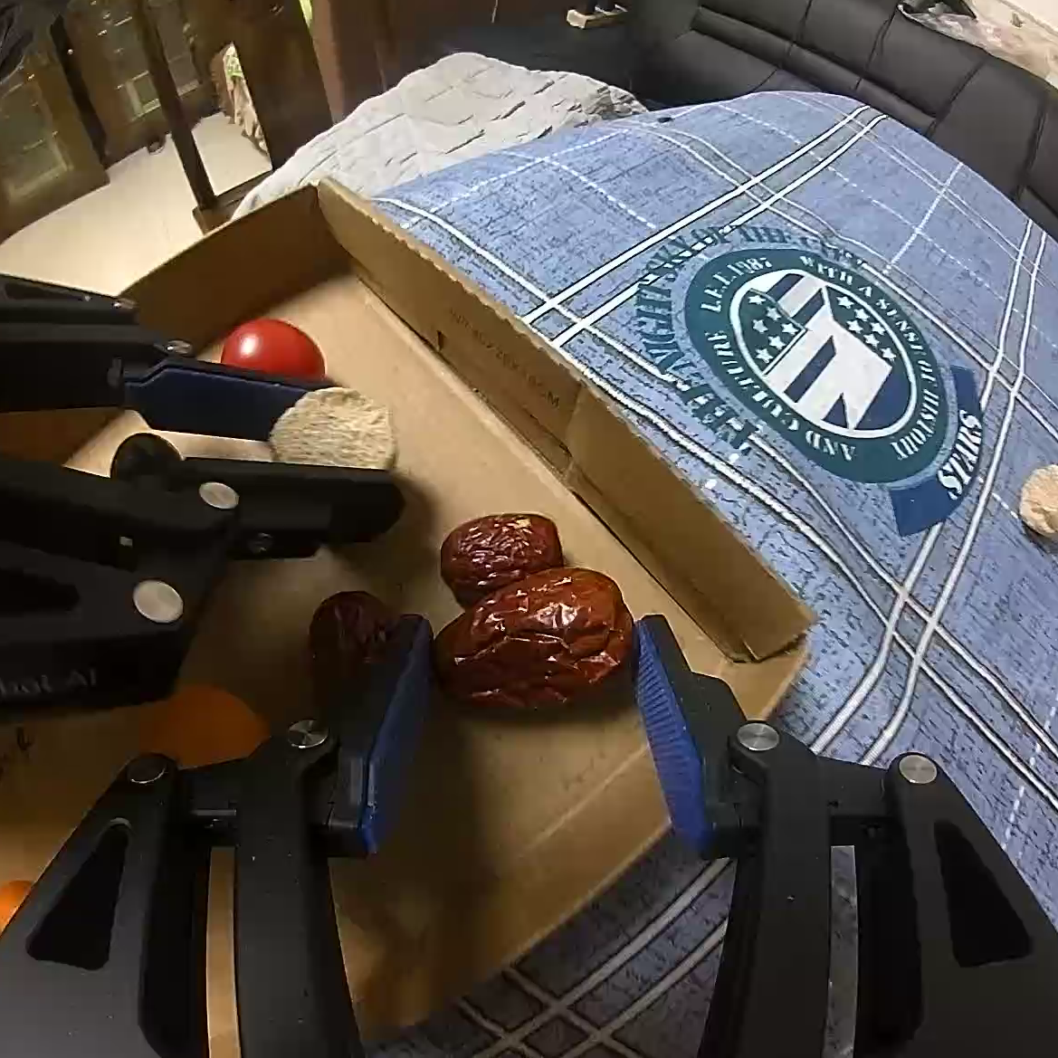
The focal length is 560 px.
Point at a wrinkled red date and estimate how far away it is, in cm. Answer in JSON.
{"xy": [542, 639], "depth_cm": 10.9}
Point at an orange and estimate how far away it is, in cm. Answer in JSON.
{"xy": [201, 725], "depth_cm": 9.4}
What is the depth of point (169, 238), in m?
1.45
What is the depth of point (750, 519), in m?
0.15
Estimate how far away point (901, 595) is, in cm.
13.8
